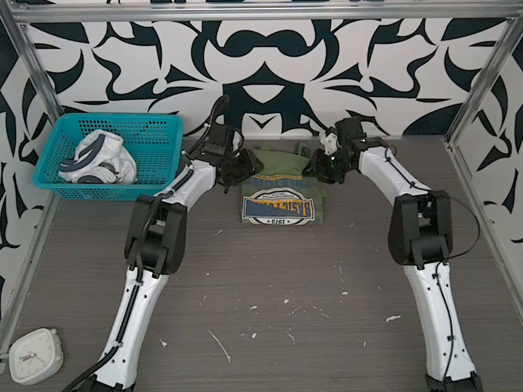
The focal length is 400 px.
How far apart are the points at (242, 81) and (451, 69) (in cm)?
56.9
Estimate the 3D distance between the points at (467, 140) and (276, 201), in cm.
65.7
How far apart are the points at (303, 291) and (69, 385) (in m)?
0.50
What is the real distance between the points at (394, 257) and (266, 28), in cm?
62.5
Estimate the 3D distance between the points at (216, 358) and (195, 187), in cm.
36.0
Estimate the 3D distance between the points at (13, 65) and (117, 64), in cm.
24.6
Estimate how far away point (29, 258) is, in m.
1.04
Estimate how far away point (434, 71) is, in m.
1.11
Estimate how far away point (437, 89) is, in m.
1.15
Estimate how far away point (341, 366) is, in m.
0.82
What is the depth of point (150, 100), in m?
1.15
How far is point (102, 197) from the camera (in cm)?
106.1
